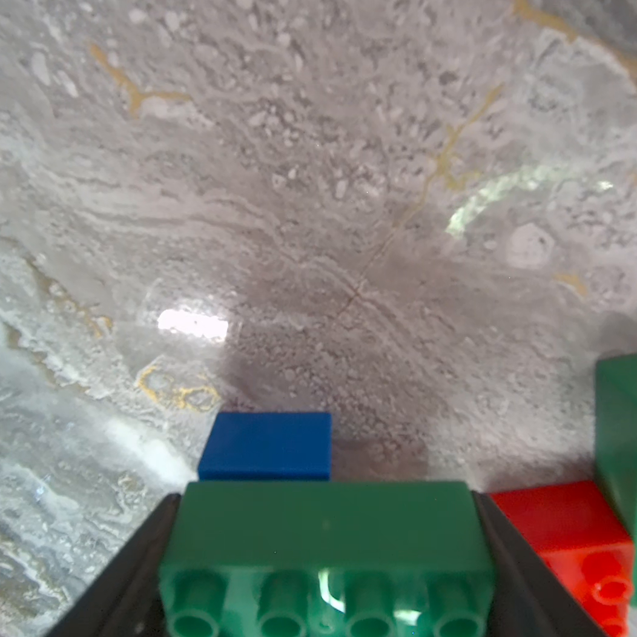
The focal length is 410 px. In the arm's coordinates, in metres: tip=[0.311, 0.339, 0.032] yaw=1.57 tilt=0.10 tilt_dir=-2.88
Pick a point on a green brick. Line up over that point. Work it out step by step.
Green brick: pixel (323, 550)
Spot straight below the gripper: (324, 518)
Gap right in the picture ≈ 0.000 m
Gap up in the picture ≈ 0.010 m (as if seen from straight overhead; perspective puts the point's pixel below the landing spot)
Picture right, in the arm's axes = (cos(yaw), sin(yaw)) = (cos(1.57), sin(1.57)) = (0.001, 1.000)
Picture up, in the arm's axes = (-sin(yaw), cos(yaw)) = (-1.000, 0.001)
Move = gap right × picture right + gap up × picture up = 0.000 × (0.001, 1.000) + 0.010 × (-1.000, 0.001) = (-0.010, 0.000) m
New position = tip + move = (0.311, 0.339) + (-0.010, 0.000) = (0.301, 0.339) m
Length of the move = √((-0.010)² + 0.000²) = 0.010 m
Already lined up (within 0.02 m)? 0.010 < 0.02, so yes
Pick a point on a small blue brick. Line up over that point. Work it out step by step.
Small blue brick: pixel (264, 445)
Spot straight below the gripper: (324, 518)
Gap right in the picture ≈ -0.015 m
Gap up in the picture ≈ 0.010 m
Picture right, in the arm's axes = (cos(yaw), sin(yaw)) = (cos(1.57), sin(1.57)) = (0.001, 1.000)
Picture up, in the arm's axes = (-sin(yaw), cos(yaw)) = (-1.000, 0.001)
Move = gap right × picture right + gap up × picture up = -0.015 × (0.001, 1.000) + 0.010 × (-1.000, 0.001) = (-0.010, -0.015) m
New position = tip + move = (0.311, 0.339) + (-0.010, -0.015) = (0.301, 0.324) m
Length of the move = √((-0.010)² + (-0.015)²) = 0.018 m
Already lined up (within 0.02 m)? 0.018 < 0.02, so yes
